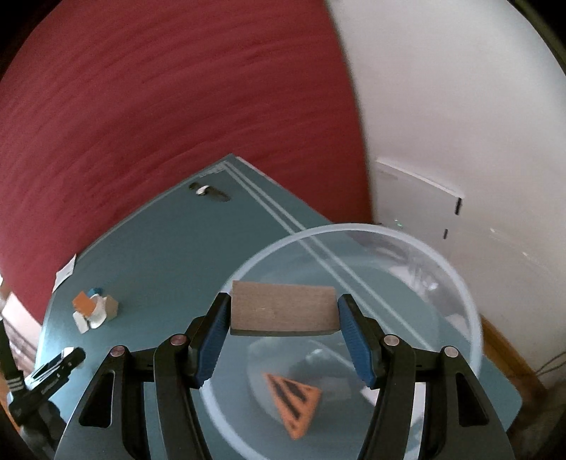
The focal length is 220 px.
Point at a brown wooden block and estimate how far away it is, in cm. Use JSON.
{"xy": [283, 311], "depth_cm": 11.0}
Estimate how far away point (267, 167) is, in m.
0.679
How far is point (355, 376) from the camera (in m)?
0.142
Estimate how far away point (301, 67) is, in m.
0.538
